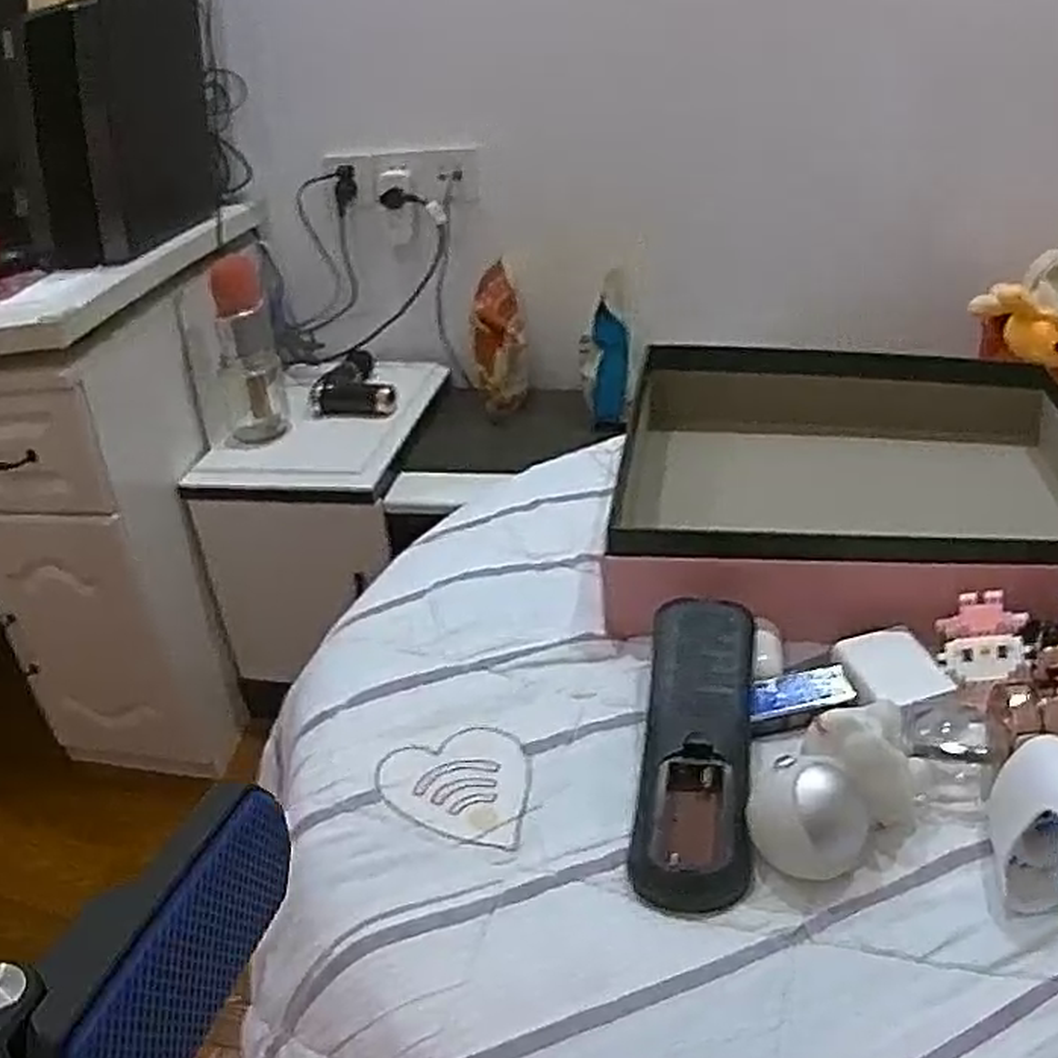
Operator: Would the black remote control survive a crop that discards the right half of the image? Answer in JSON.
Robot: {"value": "no"}
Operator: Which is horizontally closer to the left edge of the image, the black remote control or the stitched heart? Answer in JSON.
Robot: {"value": "the stitched heart"}
